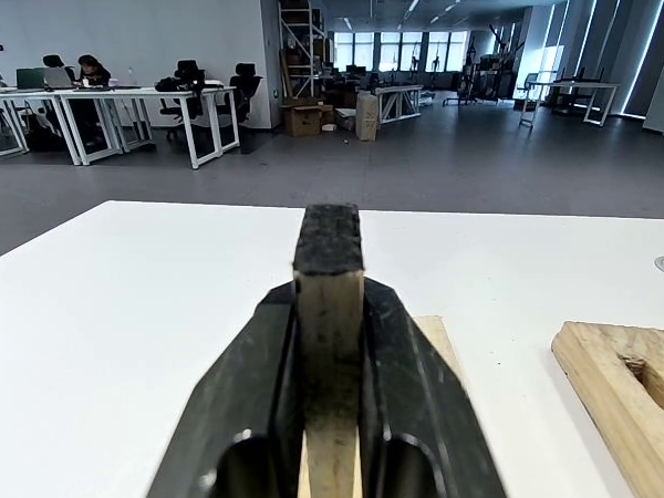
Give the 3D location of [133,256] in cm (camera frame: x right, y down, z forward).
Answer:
(-22.4, 0.9, 38.5)

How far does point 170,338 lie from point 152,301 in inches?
2.38

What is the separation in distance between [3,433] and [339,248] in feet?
0.837

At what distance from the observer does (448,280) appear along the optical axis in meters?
0.328

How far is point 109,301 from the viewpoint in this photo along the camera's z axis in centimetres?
31.0

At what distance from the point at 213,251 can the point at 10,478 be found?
253 mm

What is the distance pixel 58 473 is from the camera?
0.174 m

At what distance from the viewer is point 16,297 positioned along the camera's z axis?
31.2cm

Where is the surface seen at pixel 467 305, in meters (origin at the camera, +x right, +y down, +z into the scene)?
(0.120, 0.051, 0.291)

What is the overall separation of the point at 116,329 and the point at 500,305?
0.327 meters

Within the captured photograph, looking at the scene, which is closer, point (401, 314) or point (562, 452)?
point (401, 314)

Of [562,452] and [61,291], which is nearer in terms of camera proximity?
[562,452]

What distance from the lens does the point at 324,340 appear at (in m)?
0.068

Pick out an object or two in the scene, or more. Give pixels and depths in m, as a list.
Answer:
- wooden bar (328,365): 0.070 m

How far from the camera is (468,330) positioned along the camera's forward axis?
0.262 metres

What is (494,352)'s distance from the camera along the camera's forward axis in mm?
239

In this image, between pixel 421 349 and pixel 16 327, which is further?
pixel 16 327

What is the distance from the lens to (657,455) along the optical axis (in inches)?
5.44
